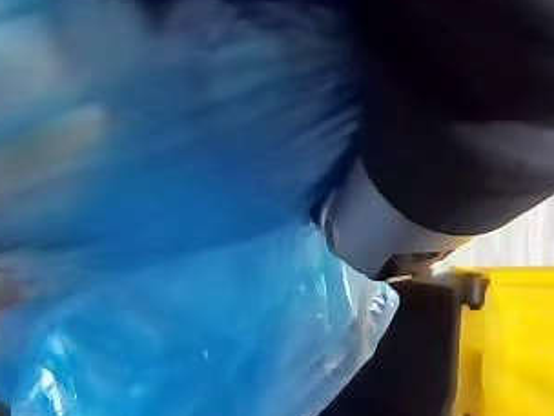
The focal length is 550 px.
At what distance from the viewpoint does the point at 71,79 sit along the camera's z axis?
7.4cm

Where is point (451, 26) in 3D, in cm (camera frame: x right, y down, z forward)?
(1.8, -1.9, 5.5)

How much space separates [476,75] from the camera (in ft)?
0.184

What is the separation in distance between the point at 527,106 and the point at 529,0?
0.012 meters

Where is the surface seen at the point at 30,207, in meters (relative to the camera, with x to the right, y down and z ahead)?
(-0.036, 0.000, 0.091)

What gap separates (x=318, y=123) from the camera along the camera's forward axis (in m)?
0.080

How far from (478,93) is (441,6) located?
0.010 meters

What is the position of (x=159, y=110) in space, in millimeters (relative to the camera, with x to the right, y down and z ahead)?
(-16, -14, 80)

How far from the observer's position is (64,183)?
87 mm

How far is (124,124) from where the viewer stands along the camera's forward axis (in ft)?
0.264

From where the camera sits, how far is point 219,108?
0.264 feet

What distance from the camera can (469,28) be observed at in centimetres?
5.3

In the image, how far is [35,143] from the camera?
7.8 cm

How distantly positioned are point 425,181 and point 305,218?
33 millimetres

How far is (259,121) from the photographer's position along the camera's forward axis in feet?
0.267
